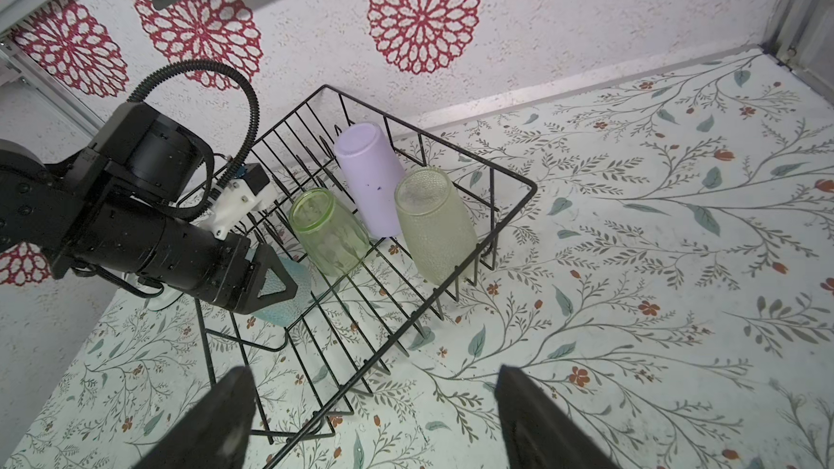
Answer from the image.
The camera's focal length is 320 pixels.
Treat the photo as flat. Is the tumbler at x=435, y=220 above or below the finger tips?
Above
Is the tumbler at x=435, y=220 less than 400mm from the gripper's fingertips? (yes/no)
Yes
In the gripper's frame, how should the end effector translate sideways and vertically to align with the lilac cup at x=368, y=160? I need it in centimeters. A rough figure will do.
Left 1cm / down 3cm
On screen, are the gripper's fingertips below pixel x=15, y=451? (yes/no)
No
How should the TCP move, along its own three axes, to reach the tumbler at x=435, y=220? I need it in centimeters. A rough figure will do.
Right 6cm / down 6cm / forward 19cm
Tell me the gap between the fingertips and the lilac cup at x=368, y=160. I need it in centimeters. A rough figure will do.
28cm
